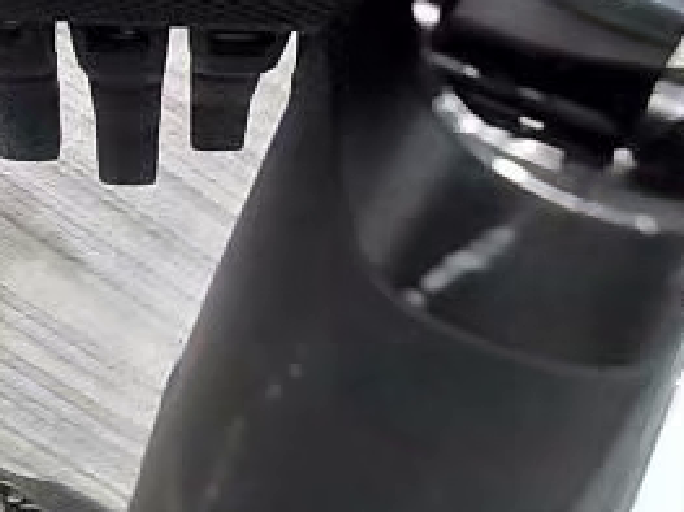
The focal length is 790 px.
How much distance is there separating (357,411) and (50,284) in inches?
20.85

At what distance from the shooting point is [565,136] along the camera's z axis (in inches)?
2.77

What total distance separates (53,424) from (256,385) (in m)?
0.531

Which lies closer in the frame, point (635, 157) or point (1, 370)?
point (635, 157)

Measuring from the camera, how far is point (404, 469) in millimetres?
80

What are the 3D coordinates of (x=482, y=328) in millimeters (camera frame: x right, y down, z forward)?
(12, 6, 72)

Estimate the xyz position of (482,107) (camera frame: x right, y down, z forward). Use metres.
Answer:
(0.012, -0.013, 0.069)

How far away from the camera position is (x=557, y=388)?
0.244ft

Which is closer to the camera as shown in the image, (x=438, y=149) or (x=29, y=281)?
(x=438, y=149)

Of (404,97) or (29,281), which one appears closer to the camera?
(404,97)

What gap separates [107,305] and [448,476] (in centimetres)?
53.5

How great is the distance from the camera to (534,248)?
0.069 meters

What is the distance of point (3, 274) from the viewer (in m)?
0.549

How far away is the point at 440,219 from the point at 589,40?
0.76 inches

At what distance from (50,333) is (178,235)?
120 millimetres

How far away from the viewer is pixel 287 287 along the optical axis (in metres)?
0.080

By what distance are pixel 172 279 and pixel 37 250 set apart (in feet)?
0.343

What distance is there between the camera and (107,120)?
0.628ft

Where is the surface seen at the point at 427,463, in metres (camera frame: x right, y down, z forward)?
(0.008, 0.019, 0.079)

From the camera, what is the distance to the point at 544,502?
0.083m

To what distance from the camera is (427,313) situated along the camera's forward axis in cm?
7.2
